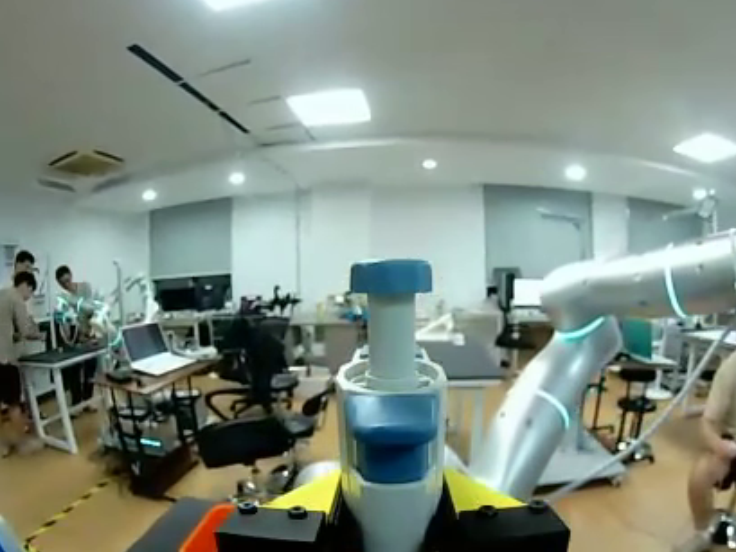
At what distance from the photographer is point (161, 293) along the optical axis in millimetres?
5555

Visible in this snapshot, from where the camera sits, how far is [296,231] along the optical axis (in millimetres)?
5334

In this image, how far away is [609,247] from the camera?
4.926 metres

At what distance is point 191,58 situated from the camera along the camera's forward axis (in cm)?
193.0

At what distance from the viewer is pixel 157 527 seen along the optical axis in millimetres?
540

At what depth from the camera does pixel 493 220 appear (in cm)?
509.6

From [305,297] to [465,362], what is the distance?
3567mm

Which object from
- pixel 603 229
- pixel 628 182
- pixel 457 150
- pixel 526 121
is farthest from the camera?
pixel 603 229

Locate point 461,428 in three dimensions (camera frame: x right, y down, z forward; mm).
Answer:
(725, 1177, 2734)

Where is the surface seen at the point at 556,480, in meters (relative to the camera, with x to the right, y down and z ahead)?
(1.057, 1.120, 1.720)

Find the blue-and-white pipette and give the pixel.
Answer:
(389, 401)

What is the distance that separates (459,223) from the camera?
16.792 feet

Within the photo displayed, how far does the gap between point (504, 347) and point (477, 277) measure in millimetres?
1245

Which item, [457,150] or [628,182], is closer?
[457,150]

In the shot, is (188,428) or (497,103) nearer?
(188,428)

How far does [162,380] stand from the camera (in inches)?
69.91

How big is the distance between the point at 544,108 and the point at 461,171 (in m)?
1.858

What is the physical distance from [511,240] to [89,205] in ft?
19.782
